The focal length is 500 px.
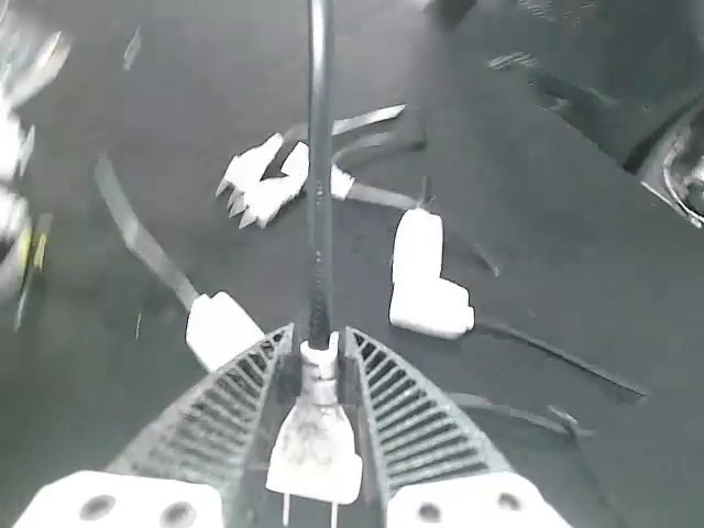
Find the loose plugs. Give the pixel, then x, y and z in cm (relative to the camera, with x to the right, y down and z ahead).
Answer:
(259, 182), at (-6.1, -5.3, 35.0)

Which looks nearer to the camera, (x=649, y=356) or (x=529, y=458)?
(x=529, y=458)

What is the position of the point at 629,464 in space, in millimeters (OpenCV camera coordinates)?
(183, 133, 323)

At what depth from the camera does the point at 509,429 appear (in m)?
0.317

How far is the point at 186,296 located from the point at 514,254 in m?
0.234

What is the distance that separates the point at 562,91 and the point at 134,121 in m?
0.367

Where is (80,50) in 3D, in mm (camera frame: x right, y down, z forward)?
(-197, -155, 374)

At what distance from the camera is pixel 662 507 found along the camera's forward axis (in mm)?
314

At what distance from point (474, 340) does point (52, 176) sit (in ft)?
0.982

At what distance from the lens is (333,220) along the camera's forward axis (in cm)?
35.5

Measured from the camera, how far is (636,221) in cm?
40.9

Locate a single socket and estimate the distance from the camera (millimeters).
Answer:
[221, 328], 290 millimeters

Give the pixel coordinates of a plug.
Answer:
(314,446)

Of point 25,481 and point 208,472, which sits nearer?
point 208,472

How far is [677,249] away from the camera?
0.405m

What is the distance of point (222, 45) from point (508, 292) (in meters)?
0.291

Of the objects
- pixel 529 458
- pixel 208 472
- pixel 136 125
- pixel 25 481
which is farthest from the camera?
pixel 136 125

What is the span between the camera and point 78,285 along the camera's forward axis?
0.992ft

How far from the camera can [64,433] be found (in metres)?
0.269

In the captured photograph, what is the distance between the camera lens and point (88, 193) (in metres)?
0.327
